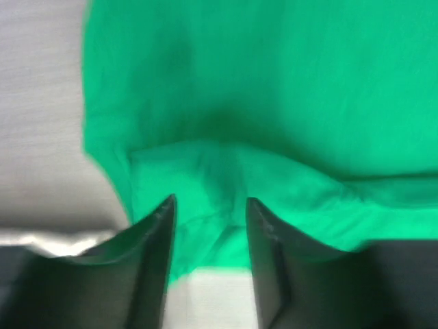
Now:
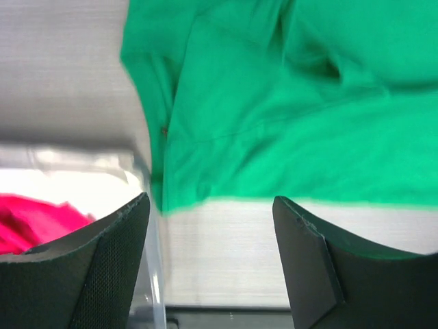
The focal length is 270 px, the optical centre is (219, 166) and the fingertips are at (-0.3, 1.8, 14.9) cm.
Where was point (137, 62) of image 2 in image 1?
[102, 153]
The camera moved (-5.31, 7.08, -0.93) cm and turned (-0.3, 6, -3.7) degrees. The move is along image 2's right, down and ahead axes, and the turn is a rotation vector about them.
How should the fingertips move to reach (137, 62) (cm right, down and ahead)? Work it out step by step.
Same point in image 1: (102, 153)
Lens distortion: small
With the camera's turn undone = (102, 153) rotated by (0.3, -6, 3.7) degrees = (68, 142)
Parallax in y = 142 − 62 = 80 px
Pixels from centre = 142 − 166 = -24 px
Depth = (focal length × move down − pixels from centre × move ahead) / parallax = (270 × 7.08 − (-24) × (-0.93)) / 80 = (1911.6 − 22.32) / 80 = 1889.28 / 80 = 23.6 cm
Right of the camera = (x − centre x) × depth / focal length = (137 − 219) × 23.6 / 270 = -7.2 cm
Down from the camera = (y − centre y) × depth / focal length = (62 − 166) × 23.6 / 270 = -9.1 cm
Offset = (right, down, depth) − fingertips = (-7.2, -9.1, 23.6) − (-0.3, 1.8, 14.9) = (-6.9, -10.9, 8.7) cm
Between the fingers? no
